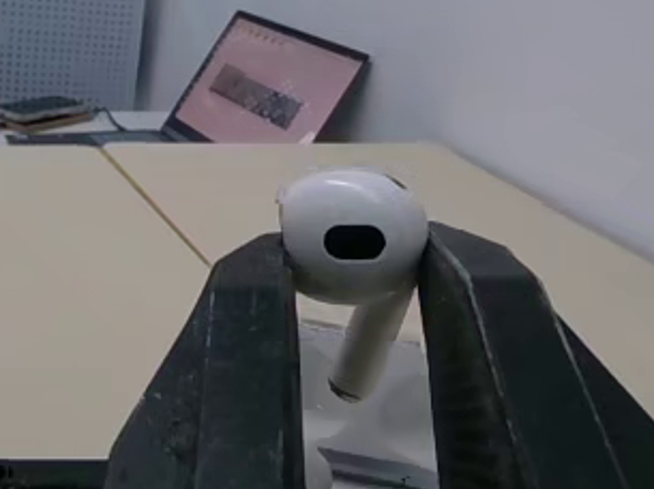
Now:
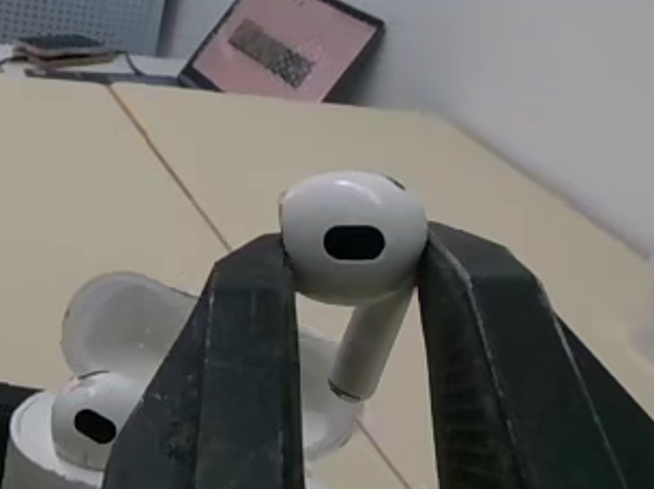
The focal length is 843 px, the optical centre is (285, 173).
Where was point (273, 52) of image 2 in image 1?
[258, 96]
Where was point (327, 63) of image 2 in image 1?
[314, 102]
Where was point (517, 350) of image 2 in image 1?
on the gripper
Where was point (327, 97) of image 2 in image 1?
[318, 137]
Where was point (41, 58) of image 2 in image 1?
[21, 124]
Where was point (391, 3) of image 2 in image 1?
[373, 34]
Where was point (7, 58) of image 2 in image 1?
out of view
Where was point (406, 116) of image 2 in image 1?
[404, 149]
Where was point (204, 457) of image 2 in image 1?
on the gripper
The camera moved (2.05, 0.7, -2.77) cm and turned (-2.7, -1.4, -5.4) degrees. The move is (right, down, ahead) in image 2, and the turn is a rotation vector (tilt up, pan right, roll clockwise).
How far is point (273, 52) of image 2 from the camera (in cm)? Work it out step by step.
Match in image 1: (258, 96)
Lens distortion: small
Without the rotation = (258, 96) rotated by (2.7, 1.4, 5.4) degrees = (288, 55)
Parallax in x = 288 - 273 = 15 px
Pixels from centre = 288 - 285 = 3 px
Depth = (focal length * move right - pixels from centre * move ahead) / parallax = (843 * 2.05 - 3 * (-2.77)) / 15 = (1728.15 - (-8.31)) / 15 = 1736.46 / 15 = 115.8 cm
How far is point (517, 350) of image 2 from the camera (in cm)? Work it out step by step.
Match in image 1: it moves with the camera, so can't triangulate
Estimated depth ~ 7.1 cm
